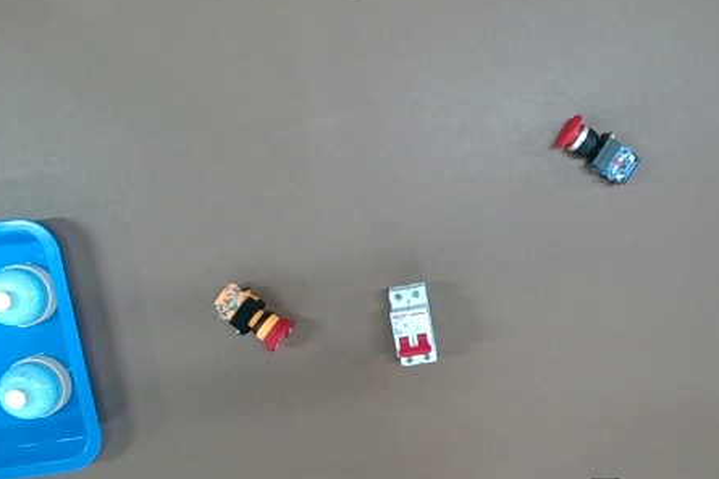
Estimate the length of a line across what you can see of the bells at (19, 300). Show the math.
True span: about 6.3 cm
Edges: (19, 264), (19, 327)
Span in the image = 327 - 264 = 63 px
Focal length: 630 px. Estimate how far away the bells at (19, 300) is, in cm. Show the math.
Distance from the camera = focal length * true span / span in the image = 630 * 6.3 / 63 = 63.0 cm
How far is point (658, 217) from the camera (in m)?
0.647
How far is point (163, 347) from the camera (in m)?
0.659
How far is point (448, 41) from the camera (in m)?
0.620
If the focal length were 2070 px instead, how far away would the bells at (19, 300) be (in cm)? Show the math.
Distance from the camera = focal length * true span / span in the image = 2070 * 6.3 / 63 = 207.0 cm
